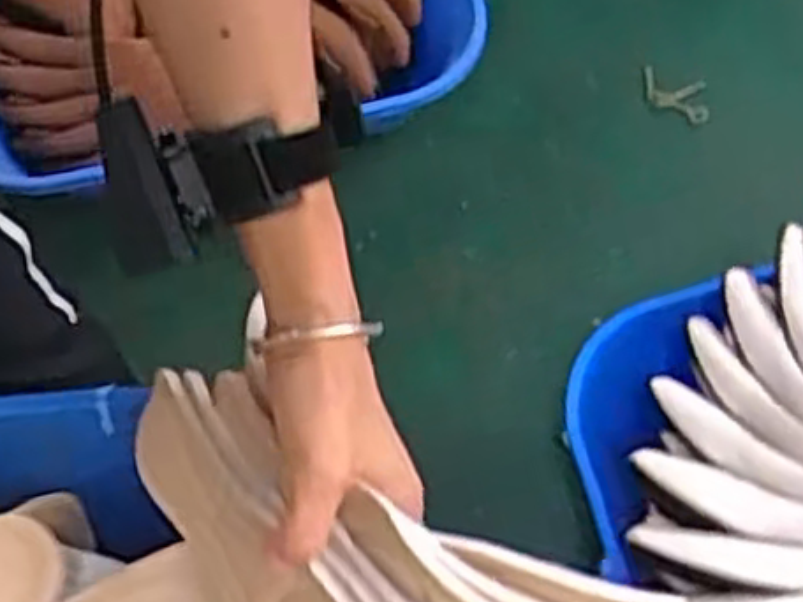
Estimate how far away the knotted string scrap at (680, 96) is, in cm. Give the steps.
Edges: (642, 87), (709, 107)
Actual span: about 8.8 cm
Span in the image = sqrt((709 - 642)^2 + (107 - 87)^2) = 70 px
Focal length: about 1160 px
Depth = focal length * actual span / span in the image = 1160 * 8.8 / 70 = 145.8 cm
